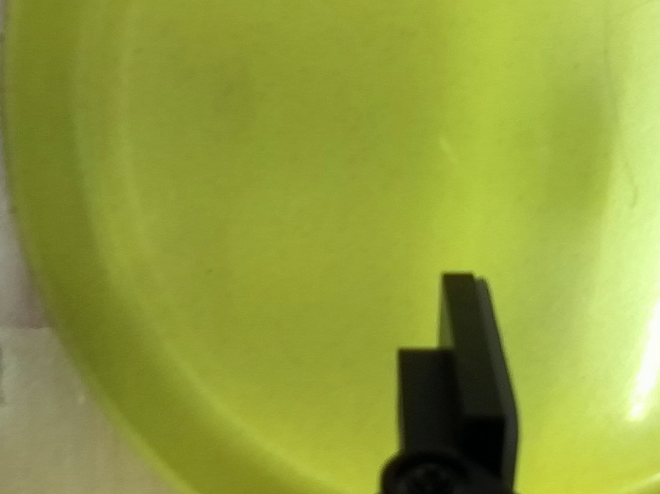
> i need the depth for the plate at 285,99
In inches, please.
I'd say 9.0 in.
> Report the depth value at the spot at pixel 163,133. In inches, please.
9.0 in, roughly.
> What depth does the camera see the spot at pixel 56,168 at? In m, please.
I'd say 0.217 m.
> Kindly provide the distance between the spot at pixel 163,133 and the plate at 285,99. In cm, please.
Straight line: 3.1 cm.
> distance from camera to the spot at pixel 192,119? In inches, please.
Its depth is about 9.0 in.
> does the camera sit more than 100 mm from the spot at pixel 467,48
yes
